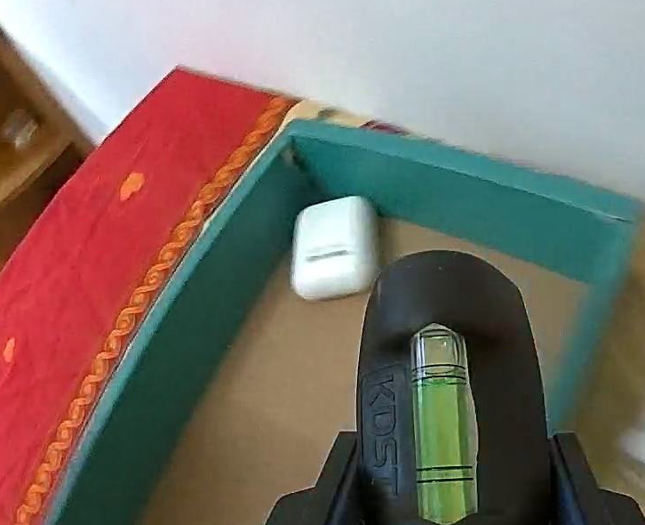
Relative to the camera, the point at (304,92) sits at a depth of 15 inches.
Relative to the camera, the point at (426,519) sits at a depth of 3 inches.
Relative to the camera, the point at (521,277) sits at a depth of 9 inches.
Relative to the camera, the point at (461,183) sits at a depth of 9 inches.
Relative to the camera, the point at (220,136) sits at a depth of 16 inches.
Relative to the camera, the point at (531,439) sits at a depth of 4 inches.
